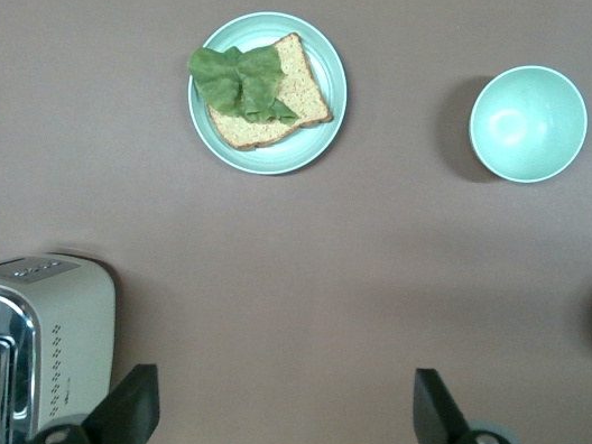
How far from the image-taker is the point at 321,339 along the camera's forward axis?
0.590m

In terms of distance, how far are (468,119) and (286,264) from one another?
0.303 m

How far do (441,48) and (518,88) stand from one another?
108mm

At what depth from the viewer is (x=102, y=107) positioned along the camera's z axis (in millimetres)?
587

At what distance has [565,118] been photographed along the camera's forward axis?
507mm

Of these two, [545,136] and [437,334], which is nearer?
[545,136]

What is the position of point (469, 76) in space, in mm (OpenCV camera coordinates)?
(222, -186, 547)

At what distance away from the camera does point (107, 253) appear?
1.982 ft

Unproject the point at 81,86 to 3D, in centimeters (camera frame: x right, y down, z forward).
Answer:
(-28.4, -17.9, 58.7)

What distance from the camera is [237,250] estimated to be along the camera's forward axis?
58.9 centimetres

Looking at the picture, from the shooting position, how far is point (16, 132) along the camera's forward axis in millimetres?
599

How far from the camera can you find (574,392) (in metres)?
0.568

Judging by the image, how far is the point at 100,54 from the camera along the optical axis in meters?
0.581

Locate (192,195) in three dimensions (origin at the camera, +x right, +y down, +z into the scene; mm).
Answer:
(-138, -35, 588)

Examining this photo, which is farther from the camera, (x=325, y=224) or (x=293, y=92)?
(x=325, y=224)

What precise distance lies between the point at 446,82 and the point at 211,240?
37.1 centimetres

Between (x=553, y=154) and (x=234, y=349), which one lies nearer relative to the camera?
(x=553, y=154)

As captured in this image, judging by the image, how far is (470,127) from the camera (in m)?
0.498

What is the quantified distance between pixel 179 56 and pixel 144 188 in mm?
180

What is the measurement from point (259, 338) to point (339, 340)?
10.9 cm

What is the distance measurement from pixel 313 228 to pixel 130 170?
257 millimetres
